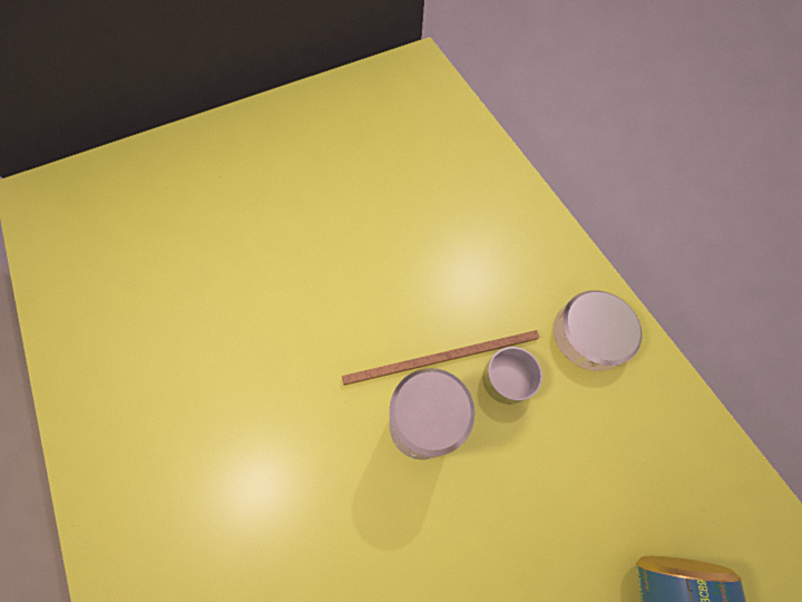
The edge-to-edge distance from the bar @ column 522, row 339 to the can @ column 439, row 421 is 1.0 inches.
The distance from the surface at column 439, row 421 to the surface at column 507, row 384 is 6.0 inches.
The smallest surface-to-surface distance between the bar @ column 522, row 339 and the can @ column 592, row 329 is 0.7 inches.
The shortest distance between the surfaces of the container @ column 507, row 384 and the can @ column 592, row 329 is 1.7 inches.
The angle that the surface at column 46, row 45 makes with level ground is 90 degrees.
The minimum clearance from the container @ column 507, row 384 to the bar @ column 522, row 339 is 0.3 inches.
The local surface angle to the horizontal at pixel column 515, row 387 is 0 degrees.
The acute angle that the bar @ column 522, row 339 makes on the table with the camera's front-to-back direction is 72 degrees.
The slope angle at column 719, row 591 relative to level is 1 degree.
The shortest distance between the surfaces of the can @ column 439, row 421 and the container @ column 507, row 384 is 1.8 inches.
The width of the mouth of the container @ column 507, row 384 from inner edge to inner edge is 2.0 inches.
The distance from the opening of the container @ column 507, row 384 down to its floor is 0.9 inches.
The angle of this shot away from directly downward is 23 degrees.
